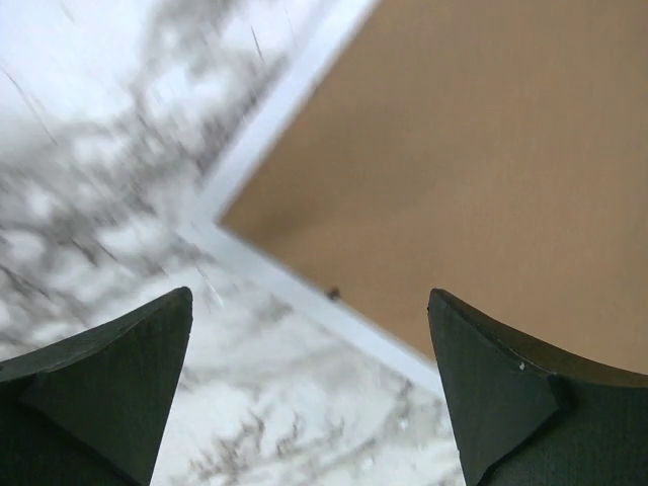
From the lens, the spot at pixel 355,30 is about 0.20 meters away.
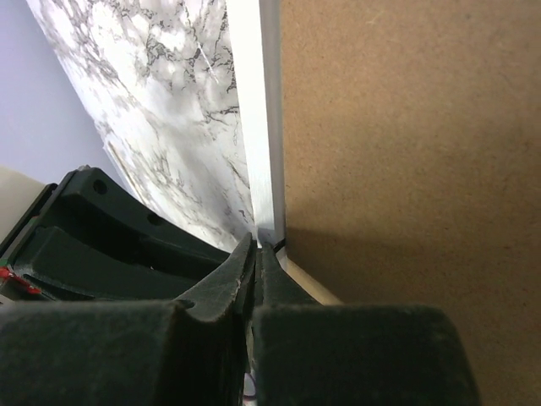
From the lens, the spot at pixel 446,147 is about 0.06 meters away.
